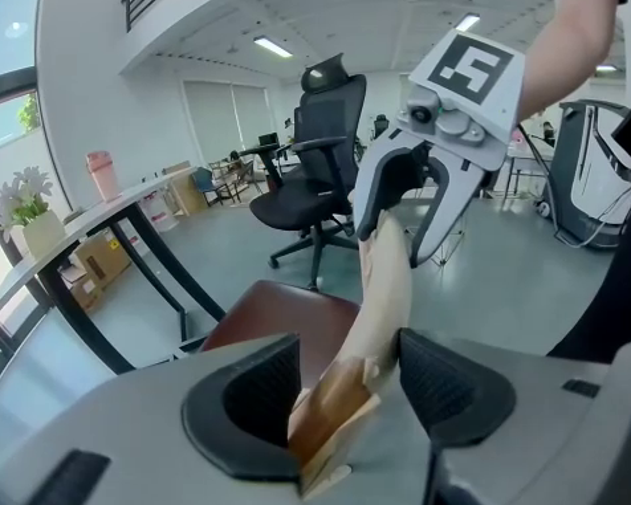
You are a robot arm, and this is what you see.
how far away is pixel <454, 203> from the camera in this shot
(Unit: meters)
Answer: 0.125 meters
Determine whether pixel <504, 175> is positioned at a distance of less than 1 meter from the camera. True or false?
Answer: false
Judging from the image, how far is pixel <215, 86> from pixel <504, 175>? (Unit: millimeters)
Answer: 5638 millimeters
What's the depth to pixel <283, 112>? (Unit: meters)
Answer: 5.546 meters
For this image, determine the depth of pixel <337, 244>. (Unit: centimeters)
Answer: 124.5 centimeters
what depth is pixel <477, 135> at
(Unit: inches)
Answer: 4.2 inches
